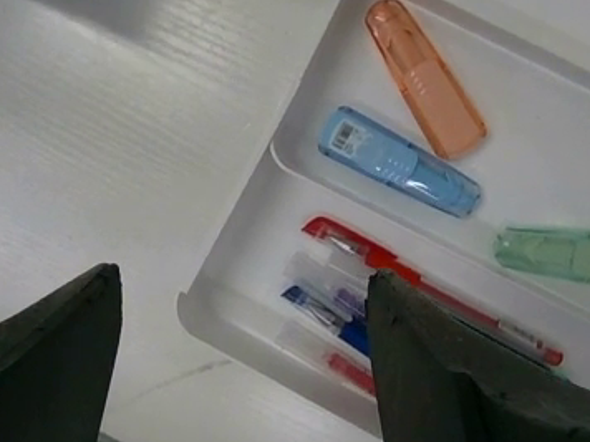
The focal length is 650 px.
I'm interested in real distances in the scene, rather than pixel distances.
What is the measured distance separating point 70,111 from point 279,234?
0.13 m

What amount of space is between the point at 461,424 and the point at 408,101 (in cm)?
26.2

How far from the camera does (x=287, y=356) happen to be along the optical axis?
353 mm

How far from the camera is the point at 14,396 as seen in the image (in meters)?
0.09

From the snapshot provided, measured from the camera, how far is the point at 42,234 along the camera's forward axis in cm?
36.1

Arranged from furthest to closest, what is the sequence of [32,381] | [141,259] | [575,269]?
[141,259] → [575,269] → [32,381]

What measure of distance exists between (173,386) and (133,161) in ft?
0.42

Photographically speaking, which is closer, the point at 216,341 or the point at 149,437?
the point at 216,341

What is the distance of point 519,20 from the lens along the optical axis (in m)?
0.32

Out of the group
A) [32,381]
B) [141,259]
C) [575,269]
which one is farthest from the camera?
[141,259]

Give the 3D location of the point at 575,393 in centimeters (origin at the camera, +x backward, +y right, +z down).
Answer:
(-8.2, 3.4, 2.1)

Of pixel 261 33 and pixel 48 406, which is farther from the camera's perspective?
pixel 261 33

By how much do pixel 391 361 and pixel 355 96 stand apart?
23.1cm

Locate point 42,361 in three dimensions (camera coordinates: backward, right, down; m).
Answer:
(-0.098, -0.039, 0.021)

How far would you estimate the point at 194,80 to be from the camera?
1.121ft

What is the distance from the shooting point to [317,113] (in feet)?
1.10

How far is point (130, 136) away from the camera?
349 millimetres

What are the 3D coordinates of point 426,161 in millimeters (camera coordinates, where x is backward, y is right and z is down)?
(-325, 65, -30)

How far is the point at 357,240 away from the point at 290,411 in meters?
0.10

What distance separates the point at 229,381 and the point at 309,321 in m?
0.06

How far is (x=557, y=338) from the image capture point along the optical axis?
0.34 m

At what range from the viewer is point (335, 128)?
322 mm
